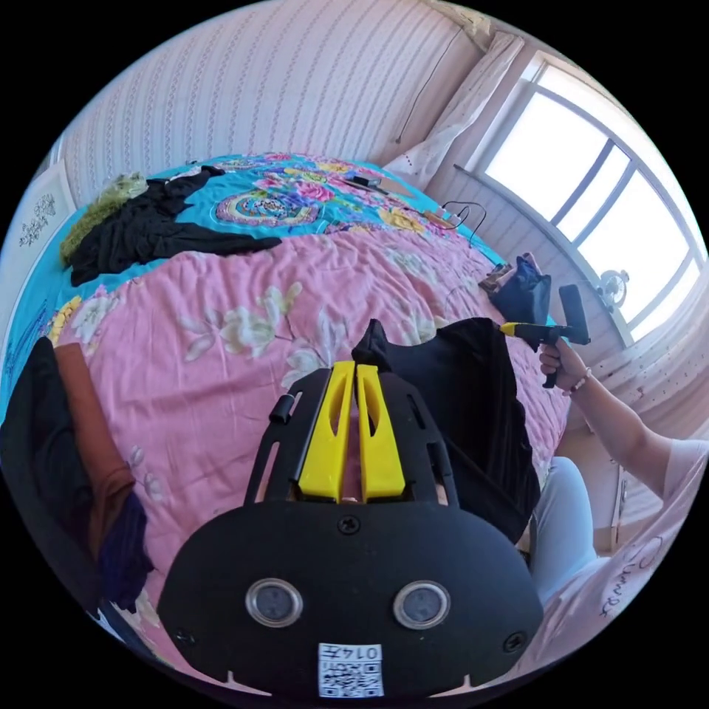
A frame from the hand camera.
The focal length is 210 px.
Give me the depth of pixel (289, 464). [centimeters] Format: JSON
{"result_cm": 7}

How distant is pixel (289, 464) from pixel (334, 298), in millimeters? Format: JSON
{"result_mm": 291}

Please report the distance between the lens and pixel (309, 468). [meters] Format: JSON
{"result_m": 0.07}

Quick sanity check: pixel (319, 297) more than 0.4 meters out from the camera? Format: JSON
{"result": false}

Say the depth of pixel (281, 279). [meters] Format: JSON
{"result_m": 0.31}

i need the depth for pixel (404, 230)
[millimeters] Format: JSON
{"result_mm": 579}

